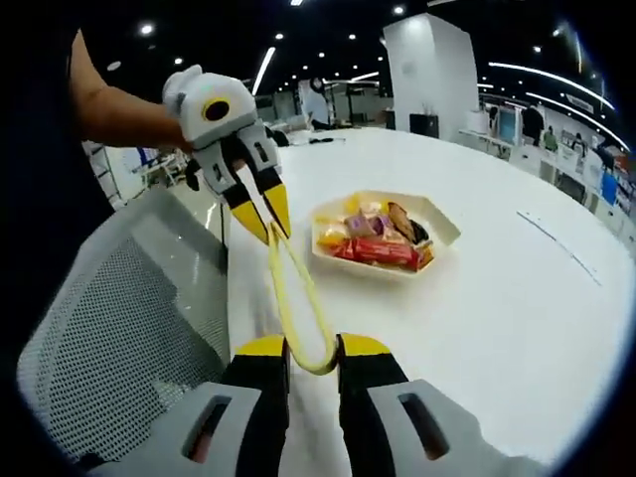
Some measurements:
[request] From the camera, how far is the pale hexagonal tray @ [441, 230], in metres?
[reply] 0.264 m
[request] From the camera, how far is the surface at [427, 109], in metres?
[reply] 2.098 m
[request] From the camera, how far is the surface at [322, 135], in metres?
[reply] 1.378 m
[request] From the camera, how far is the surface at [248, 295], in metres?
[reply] 0.240 m
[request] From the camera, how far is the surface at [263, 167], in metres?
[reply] 0.189 m
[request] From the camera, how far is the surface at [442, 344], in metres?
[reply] 0.149 m
